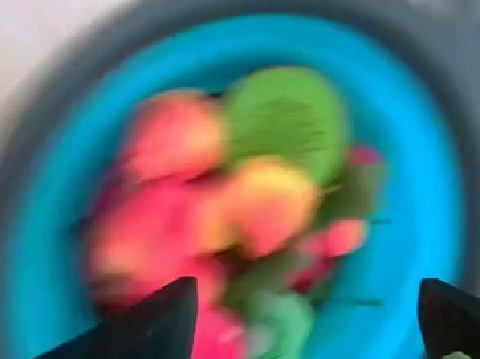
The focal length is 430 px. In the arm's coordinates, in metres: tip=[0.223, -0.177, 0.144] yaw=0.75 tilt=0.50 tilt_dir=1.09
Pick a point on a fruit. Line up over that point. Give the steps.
Fruit: at (230, 207)
Spot straight below the gripper: (240, 253)
Gap right in the image: about -0.006 m
Gap up in the image: about 0.017 m
Image right, in the arm's axes = (cos(yaw), sin(yaw)) = (cos(0.75), sin(0.75)) = (0.732, 0.682)
Image up, in the arm's axes = (-sin(yaw), cos(yaw)) = (-0.682, 0.732)
Move = gap right * image right + gap up * image up = -0.006 * (0.732, 0.682) + 0.017 * (-0.682, 0.732) = (-0.016, 0.008) m
Target = tip + move = (0.223, -0.177) + (-0.016, 0.008) = (0.207, -0.169) m
Length of the move = sqrt((-0.016)^2 + 0.008^2) = 0.018 m
Lined up before the move (within 0.02 m)? 0.018 < 0.02, so yes
